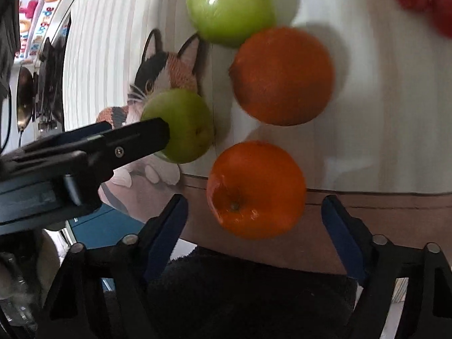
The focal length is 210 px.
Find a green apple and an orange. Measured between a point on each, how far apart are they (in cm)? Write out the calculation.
Green apple: at (228, 0), depth ≈ 8.9 cm
Orange: at (256, 186), depth ≈ 10.9 cm
Gap in the image plane ≈ 9.8 cm
Depth gap = 10.9 - 8.9 = 2.0 cm
Straight-line distance = √(gap in the image plane² + depth gap²) = √(9.8² + 2.0²) = 10.0 cm
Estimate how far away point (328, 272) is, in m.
0.143
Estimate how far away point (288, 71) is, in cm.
8.9
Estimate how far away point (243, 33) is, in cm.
10.9
